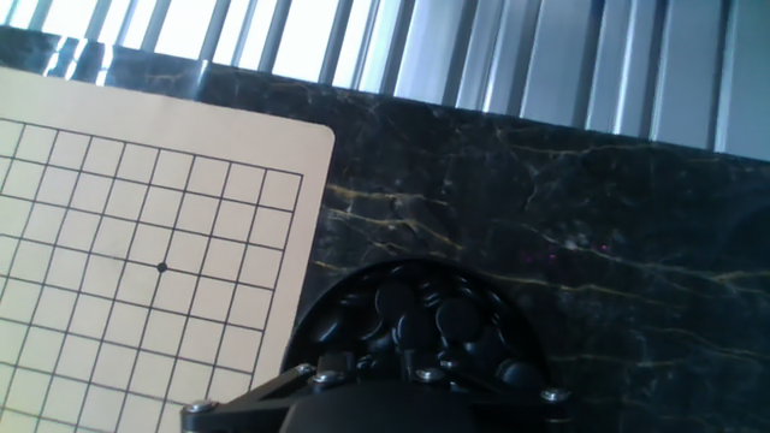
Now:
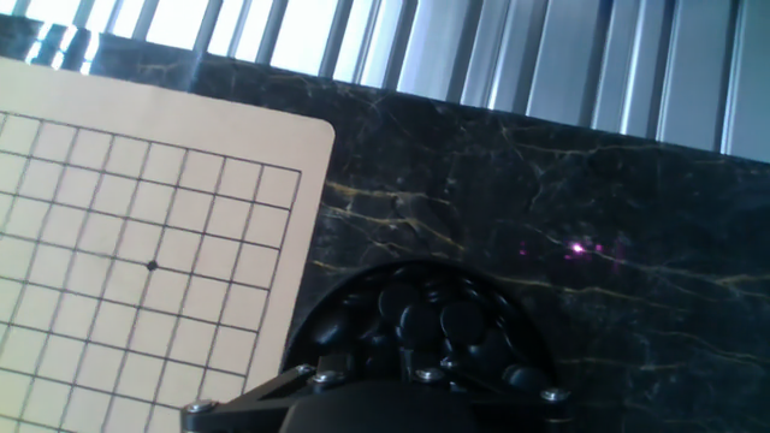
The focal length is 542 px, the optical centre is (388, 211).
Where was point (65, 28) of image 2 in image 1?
[77, 41]
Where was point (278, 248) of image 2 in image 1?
[282, 249]
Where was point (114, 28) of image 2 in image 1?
[125, 40]
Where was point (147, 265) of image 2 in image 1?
[157, 267]
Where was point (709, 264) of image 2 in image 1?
[704, 260]
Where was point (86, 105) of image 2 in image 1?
[98, 115]
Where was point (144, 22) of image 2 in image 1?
[153, 33]
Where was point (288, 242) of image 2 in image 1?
[291, 243]
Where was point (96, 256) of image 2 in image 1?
[110, 259]
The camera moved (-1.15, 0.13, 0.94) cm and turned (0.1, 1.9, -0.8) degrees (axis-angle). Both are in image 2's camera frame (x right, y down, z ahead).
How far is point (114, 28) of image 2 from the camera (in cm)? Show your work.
Match in image 1: (125, 40)
Lens distortion: small
Corrected for the turn = (125, 40) rotated by (-0.1, -1.9, 0.8) degrees = (105, 34)
Shift in x = 105 − 114 = -9 px, too small to triangulate
Estimated depth ≈ 34.3 cm
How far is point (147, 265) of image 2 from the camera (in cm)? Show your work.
Match in image 1: (157, 267)
Lens distortion: small
Corrected for the turn = (157, 267) rotated by (-0.1, -1.9, 0.8) degrees = (135, 265)
Shift in x = 135 − 147 = -12 px
Pixels from centre = 135 − 388 = -253 px
Depth = (focal length × move right − pixels from centre × move ahead) ÷ shift = (542 × (-1.15) − (-253) × 0.94) ÷ (-12) = (-623.3 − (-237.82)) ÷ (-12) = -385.48 ÷ (-12) = 32.1 cm
